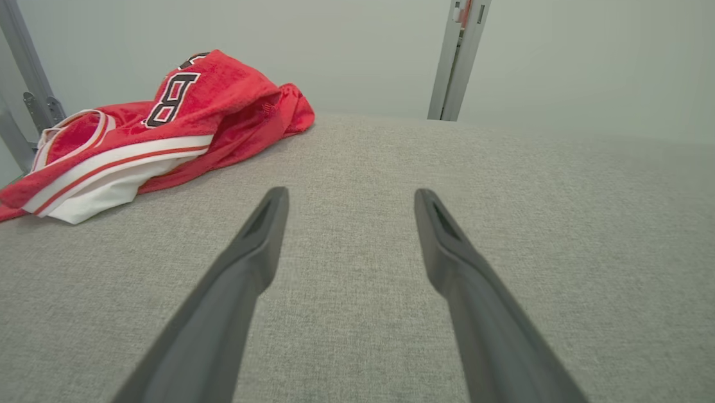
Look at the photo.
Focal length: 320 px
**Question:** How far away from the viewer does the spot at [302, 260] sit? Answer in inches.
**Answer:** That's 8.9 in.

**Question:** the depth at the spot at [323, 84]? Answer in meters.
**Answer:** I'd estimate 0.716 m.

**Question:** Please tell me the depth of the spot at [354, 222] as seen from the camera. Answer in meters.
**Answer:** About 0.258 m.

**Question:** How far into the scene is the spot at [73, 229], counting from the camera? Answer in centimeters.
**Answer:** 23.5 cm or so.

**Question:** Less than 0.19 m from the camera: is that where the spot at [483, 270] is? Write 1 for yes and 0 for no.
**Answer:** 1

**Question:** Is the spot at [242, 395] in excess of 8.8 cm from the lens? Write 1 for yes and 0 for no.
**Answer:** 1

